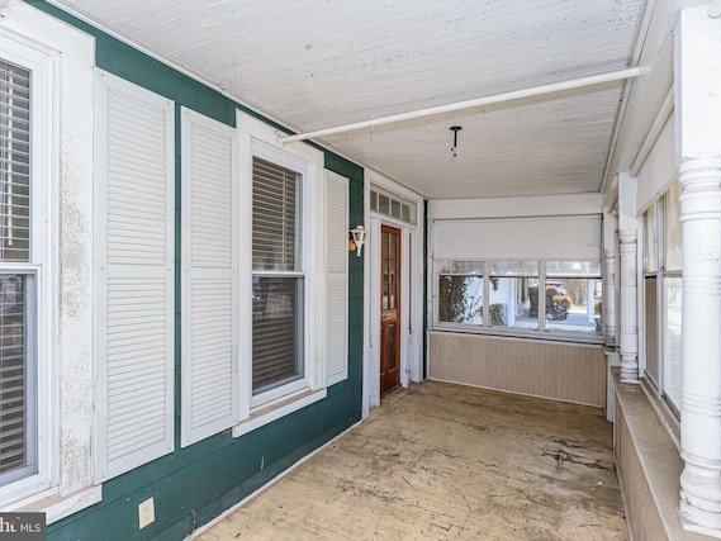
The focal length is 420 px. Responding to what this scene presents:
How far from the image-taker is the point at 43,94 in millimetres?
1759

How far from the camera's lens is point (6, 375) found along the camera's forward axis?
1.72 m

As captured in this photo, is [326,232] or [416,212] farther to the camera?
[416,212]

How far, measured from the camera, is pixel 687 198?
1.36m

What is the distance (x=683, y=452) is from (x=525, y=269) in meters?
4.40

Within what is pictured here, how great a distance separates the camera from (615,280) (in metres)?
4.59

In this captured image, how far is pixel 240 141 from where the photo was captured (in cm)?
272

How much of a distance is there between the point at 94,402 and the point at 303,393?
1665 mm

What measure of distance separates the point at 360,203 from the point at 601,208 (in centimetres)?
310

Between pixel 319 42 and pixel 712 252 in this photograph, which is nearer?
pixel 712 252

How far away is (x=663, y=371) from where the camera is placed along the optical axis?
2507mm

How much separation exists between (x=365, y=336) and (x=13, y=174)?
126 inches

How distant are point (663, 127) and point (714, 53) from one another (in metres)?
0.98

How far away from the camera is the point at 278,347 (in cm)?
322

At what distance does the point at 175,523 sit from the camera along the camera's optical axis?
7.52ft

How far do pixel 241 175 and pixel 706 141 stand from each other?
7.67 ft

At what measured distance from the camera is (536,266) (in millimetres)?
5513

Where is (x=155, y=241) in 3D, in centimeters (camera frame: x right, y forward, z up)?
(-106, 217, 15)

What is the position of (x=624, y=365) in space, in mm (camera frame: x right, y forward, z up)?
(2049, 3226, -738)

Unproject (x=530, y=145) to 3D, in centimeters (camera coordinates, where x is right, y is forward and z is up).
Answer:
(141, 346, 104)

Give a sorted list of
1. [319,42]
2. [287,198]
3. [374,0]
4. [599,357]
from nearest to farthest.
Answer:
[374,0], [319,42], [287,198], [599,357]

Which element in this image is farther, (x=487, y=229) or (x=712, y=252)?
(x=487, y=229)

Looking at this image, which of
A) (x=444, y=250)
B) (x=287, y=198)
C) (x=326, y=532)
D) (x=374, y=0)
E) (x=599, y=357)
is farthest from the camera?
(x=444, y=250)
